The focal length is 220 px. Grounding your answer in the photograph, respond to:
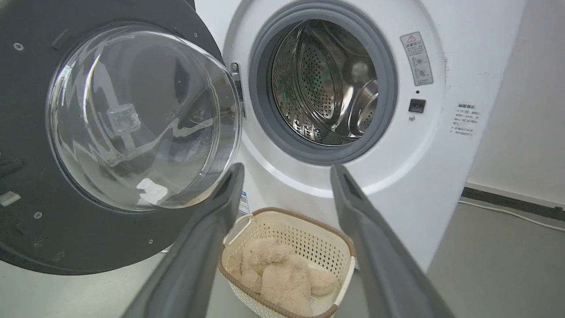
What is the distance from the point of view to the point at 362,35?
1.149 feet

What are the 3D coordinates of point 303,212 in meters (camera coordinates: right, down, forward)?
(0.064, 0.155, 0.597)

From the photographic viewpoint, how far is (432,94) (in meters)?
0.332

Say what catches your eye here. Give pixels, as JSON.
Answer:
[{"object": "door", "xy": [27, 229]}]

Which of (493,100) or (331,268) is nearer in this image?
(493,100)

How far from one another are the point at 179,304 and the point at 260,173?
0.579m

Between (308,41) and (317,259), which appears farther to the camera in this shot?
(308,41)

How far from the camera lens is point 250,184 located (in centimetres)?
67.9

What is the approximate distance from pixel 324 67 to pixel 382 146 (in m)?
0.462

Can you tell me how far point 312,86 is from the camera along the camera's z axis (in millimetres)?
793

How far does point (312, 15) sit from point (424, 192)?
38.0 cm

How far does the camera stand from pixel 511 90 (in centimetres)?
62.3

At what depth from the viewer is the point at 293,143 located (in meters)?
0.566

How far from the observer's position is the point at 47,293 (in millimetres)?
588

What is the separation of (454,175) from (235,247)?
50.2cm

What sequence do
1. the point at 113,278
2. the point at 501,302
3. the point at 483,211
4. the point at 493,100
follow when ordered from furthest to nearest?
1. the point at 483,211
2. the point at 113,278
3. the point at 501,302
4. the point at 493,100

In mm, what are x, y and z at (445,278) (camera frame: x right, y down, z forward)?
(447, 332, 564)

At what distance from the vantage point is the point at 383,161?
0.425m
